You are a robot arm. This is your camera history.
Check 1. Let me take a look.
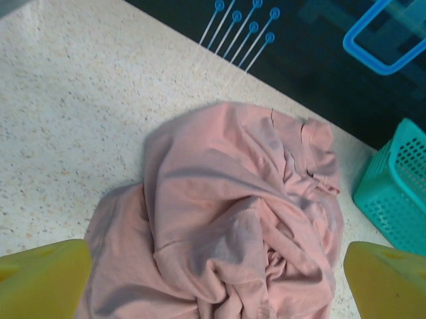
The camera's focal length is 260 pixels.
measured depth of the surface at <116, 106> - 34.7 centimetres.
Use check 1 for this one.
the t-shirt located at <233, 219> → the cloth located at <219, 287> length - 6.7 centimetres.
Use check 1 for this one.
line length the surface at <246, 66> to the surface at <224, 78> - 7.4 centimetres.
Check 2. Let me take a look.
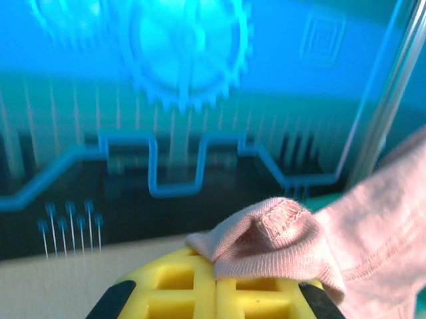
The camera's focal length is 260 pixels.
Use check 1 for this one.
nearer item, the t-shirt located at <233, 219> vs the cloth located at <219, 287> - The cloth.
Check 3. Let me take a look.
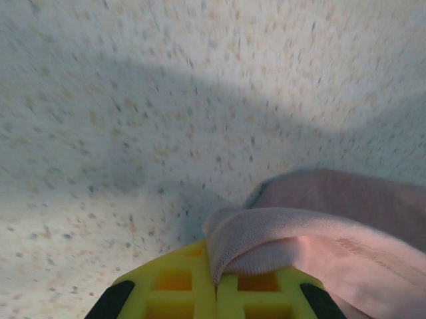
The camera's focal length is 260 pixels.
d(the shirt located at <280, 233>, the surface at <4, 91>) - 14.0 centimetres.
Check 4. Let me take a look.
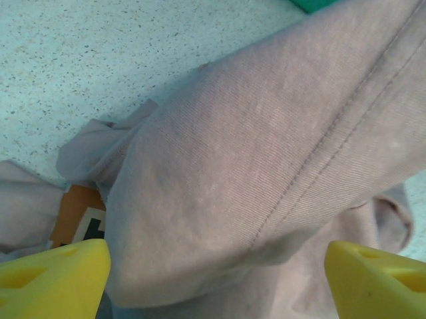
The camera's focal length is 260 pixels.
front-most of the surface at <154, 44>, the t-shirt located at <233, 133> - The t-shirt located at <233, 133>.
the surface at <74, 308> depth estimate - 7.4 centimetres.
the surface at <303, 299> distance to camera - 17.1 centimetres.
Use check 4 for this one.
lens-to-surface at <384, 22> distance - 7.2 centimetres.
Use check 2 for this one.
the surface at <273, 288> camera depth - 6.7 centimetres.
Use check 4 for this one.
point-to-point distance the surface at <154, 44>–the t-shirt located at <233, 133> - 28.0 centimetres.
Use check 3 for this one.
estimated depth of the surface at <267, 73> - 17.5 centimetres.
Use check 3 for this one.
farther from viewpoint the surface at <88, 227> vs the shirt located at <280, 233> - The surface at <88, 227>.
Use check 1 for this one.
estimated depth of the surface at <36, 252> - 7.9 centimetres.
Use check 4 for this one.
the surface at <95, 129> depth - 20.3 centimetres.
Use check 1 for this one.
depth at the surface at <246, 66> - 53.8 centimetres.
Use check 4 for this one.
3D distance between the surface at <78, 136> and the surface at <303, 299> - 19.7 centimetres.
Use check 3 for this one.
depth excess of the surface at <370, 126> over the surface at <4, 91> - 8.2 centimetres.
